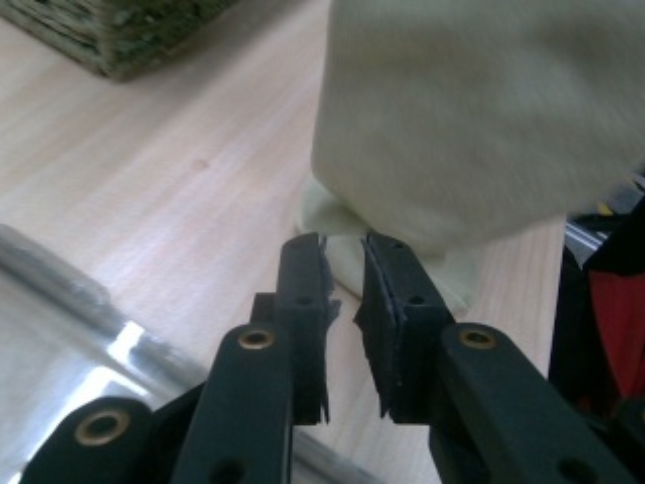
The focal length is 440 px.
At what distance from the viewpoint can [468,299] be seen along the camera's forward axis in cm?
16.8

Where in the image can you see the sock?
(500, 111)

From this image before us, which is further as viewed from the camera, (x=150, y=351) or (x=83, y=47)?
(x=83, y=47)

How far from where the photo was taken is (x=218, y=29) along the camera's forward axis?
0.211 metres

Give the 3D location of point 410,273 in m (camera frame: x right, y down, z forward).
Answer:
(0.015, 0.006, 0.078)

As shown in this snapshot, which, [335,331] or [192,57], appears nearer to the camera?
[335,331]

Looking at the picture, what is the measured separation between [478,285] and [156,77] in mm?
158

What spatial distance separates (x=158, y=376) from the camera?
119 millimetres

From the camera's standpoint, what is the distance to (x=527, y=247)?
7.87 inches

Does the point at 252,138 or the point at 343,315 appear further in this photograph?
the point at 252,138

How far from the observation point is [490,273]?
0.603ft

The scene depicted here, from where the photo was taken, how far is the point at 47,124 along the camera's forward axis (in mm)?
151

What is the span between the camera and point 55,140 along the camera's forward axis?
14.9 centimetres

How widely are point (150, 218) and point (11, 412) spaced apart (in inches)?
2.67

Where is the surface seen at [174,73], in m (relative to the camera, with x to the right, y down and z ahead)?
(-0.064, -0.073, 0.185)

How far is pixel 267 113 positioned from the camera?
0.626ft

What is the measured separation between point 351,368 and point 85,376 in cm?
7.7

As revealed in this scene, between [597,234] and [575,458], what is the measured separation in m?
1.424
